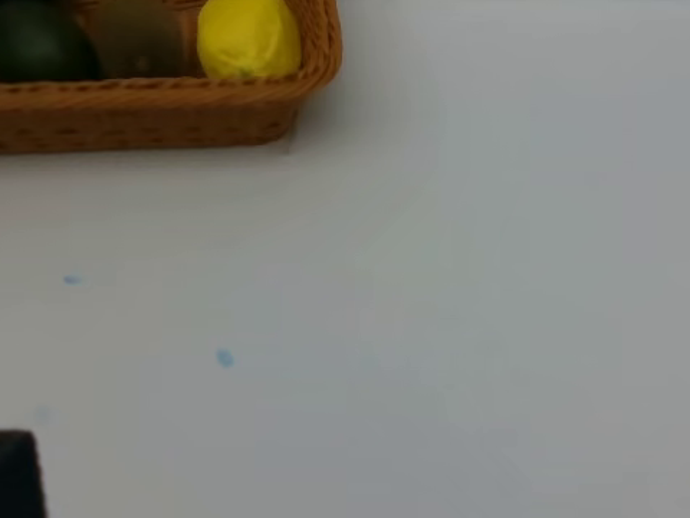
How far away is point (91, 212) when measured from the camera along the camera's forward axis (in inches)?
18.10

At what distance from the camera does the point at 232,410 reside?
0.383 metres

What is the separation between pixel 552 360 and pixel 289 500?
138 mm

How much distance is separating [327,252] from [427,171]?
83 millimetres

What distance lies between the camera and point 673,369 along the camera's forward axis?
0.402m

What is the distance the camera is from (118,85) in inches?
17.01

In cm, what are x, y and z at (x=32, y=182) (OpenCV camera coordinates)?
(-17.0, -4.2, 47.3)

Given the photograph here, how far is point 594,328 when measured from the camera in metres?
0.416

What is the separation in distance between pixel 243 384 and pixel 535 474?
13.2 cm

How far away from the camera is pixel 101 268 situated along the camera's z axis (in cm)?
43.5

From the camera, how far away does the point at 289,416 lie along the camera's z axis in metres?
0.382

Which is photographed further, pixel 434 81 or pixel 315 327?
pixel 434 81

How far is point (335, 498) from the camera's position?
1.173 feet

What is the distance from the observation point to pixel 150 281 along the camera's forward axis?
430mm

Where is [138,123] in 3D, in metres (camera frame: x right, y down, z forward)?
(-0.109, -0.072, 0.458)

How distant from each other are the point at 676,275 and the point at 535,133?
121 millimetres

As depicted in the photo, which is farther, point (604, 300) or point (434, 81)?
point (434, 81)

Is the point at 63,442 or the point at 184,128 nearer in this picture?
the point at 63,442

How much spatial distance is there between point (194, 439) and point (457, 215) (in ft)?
0.603

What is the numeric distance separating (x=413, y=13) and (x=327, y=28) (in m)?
0.133

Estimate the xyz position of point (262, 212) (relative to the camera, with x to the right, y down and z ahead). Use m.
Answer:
(-0.044, -0.025, 0.462)
